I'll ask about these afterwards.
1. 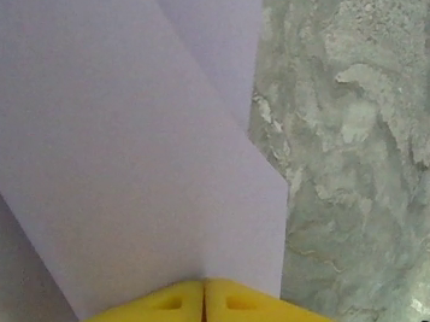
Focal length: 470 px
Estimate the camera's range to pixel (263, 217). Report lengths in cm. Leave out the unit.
10.5

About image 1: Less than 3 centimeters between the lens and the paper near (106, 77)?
no

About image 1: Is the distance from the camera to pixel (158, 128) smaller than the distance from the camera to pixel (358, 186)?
yes

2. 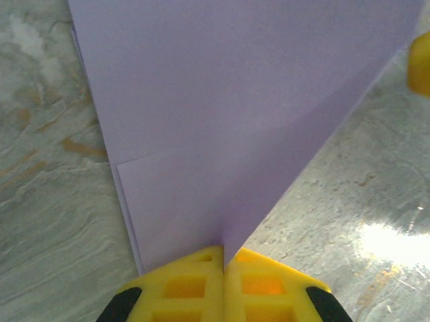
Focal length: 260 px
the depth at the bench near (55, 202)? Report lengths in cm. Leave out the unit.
7.3

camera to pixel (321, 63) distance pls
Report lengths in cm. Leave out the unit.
11.2

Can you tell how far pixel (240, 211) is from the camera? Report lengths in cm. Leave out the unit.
10.2

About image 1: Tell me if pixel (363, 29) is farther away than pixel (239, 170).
yes

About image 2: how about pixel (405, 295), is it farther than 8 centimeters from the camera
yes

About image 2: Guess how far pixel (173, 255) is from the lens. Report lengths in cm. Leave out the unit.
9.0

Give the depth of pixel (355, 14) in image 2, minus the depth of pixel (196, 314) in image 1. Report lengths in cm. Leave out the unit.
4.1

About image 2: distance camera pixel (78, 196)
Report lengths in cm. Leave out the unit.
7.5

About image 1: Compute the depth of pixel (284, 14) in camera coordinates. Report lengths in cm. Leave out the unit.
11.3

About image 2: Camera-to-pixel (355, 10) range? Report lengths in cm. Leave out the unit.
11.7

